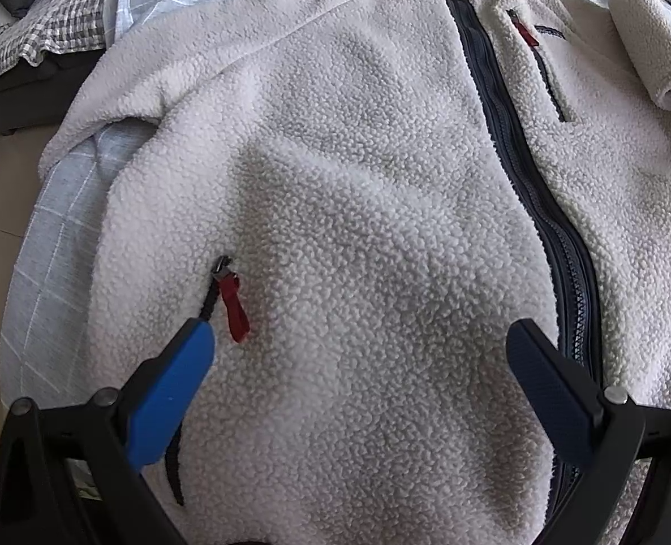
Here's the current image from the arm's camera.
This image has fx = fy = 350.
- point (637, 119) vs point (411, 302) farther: Point (637, 119)
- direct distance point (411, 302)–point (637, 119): 28.1 cm
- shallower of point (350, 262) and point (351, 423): Point (351, 423)
